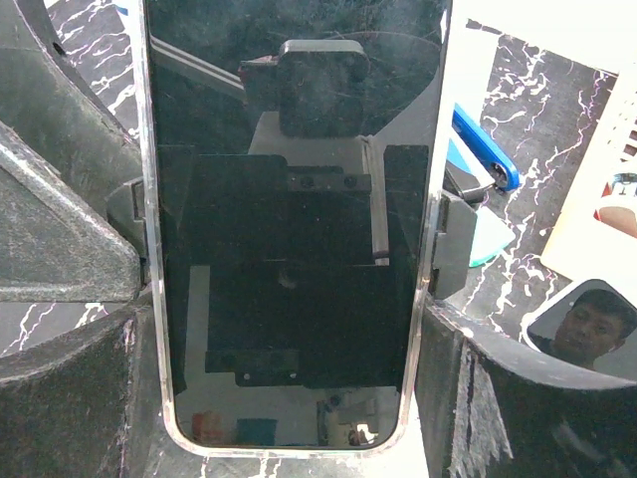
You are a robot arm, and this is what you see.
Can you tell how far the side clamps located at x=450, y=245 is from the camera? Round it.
Approx. 12 cm.
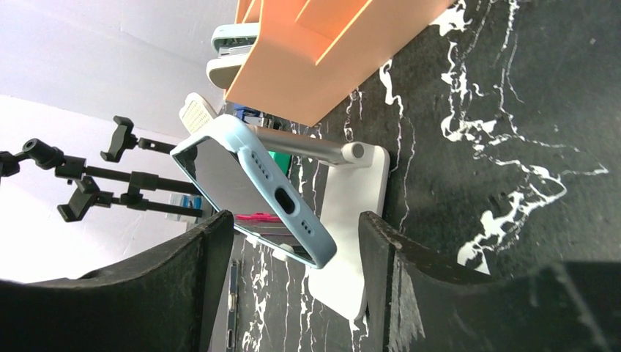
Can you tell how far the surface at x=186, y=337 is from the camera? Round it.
Approx. 9 cm.
